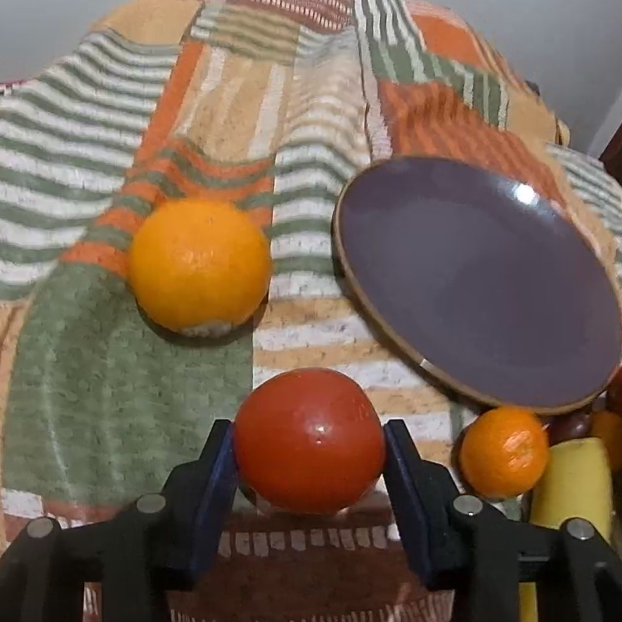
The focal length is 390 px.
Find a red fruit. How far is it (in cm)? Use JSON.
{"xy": [309, 441], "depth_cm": 9.4}
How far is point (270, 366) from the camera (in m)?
0.163
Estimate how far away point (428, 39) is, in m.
0.426
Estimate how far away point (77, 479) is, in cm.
11.3
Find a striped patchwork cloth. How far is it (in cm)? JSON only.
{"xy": [9, 390], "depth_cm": 11.7}
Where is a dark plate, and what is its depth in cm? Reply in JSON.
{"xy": [492, 292], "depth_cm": 20.6}
